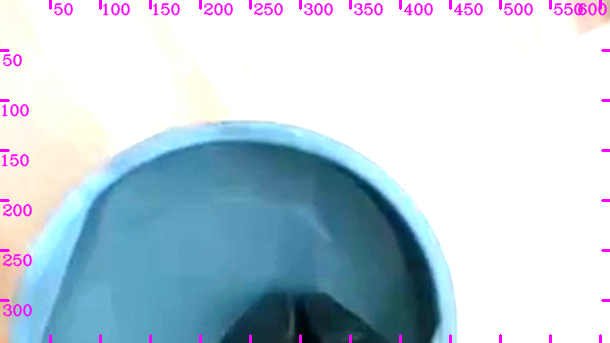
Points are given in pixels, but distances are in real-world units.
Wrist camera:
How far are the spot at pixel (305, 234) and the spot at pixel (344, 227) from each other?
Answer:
0.7 centimetres
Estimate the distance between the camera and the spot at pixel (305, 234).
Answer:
12.8 centimetres
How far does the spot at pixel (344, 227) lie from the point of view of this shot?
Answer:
12.9 centimetres
